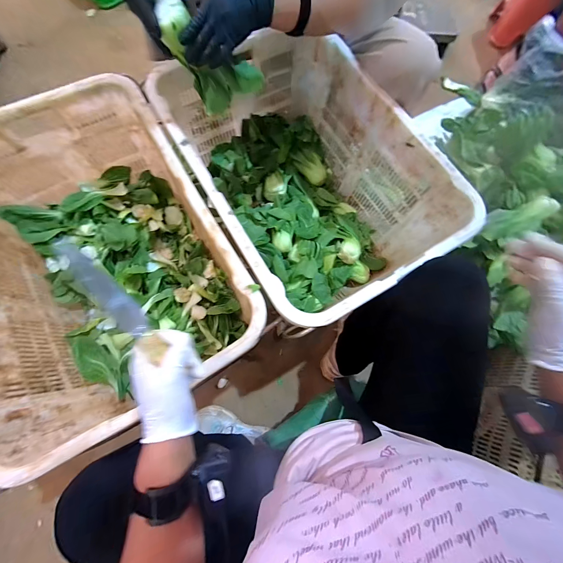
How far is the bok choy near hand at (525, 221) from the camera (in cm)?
65.3
